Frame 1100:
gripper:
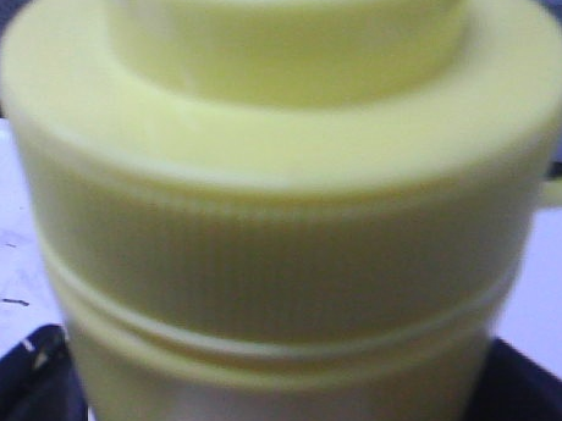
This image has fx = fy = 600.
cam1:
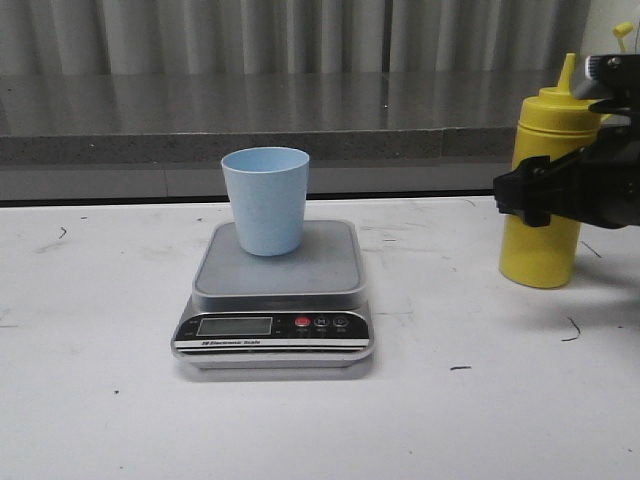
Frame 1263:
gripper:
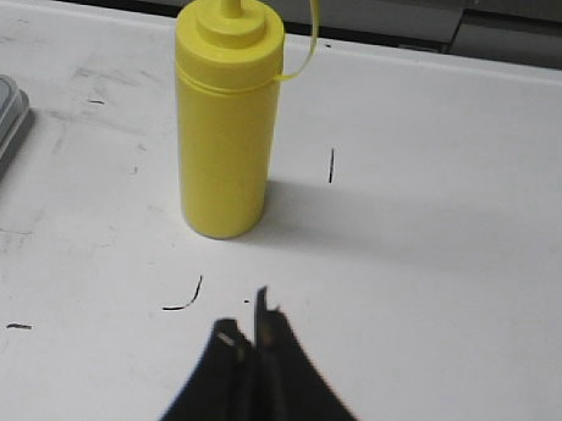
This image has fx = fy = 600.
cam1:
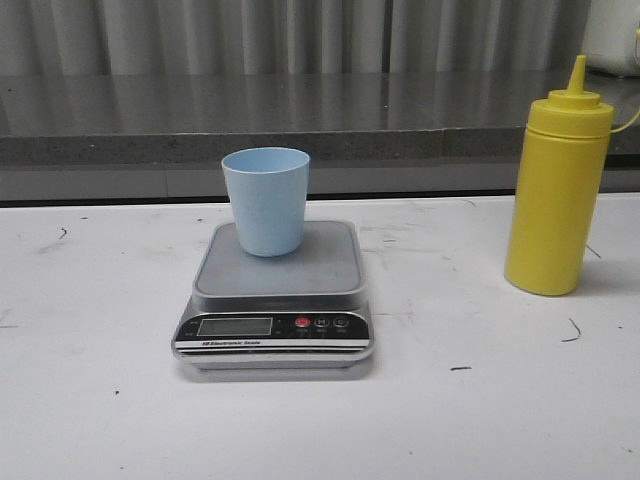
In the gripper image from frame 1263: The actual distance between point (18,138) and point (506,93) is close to 43 cm.
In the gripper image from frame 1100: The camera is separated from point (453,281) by 8 cm.
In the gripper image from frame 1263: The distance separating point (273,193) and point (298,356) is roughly 38 cm.
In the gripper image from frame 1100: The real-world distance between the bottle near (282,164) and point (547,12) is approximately 24 cm.
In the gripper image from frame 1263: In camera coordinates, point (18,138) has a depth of 47 cm.
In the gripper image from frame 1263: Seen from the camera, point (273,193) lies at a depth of 47 cm.
